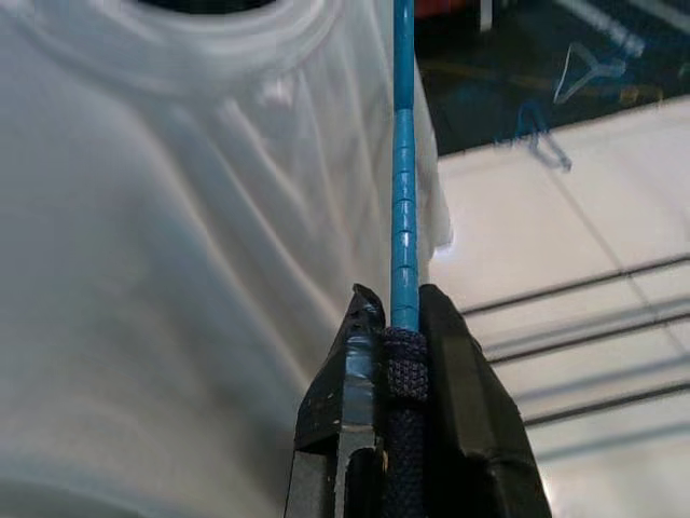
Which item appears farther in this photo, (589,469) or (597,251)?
(597,251)

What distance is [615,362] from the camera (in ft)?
2.559

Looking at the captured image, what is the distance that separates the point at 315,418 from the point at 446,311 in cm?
3.4

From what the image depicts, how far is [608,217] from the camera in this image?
965mm

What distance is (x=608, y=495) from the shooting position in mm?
664

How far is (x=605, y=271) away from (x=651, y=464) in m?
0.363

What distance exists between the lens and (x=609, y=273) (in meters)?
0.880

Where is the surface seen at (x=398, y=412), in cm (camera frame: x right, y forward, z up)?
(0.8, 7.1, -2.5)

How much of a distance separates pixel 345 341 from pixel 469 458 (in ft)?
0.089

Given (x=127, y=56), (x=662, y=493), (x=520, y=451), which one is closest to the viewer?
(x=520, y=451)

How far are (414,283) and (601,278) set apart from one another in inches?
36.29

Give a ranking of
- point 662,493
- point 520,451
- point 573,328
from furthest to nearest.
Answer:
point 573,328, point 662,493, point 520,451

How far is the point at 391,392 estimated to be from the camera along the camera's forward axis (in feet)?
0.238

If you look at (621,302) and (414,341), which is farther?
(621,302)

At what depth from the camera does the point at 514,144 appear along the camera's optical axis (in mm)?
1178

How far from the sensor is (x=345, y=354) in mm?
73

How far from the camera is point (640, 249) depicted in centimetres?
89.9

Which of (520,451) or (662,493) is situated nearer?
(520,451)

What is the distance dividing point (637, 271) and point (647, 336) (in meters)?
0.143

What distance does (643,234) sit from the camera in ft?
3.021

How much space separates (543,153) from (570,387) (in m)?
0.629

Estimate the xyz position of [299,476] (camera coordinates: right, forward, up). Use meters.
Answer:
(-0.007, 0.063, -0.031)

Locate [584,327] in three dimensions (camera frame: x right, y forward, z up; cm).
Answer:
(44.6, 82.6, -12.7)
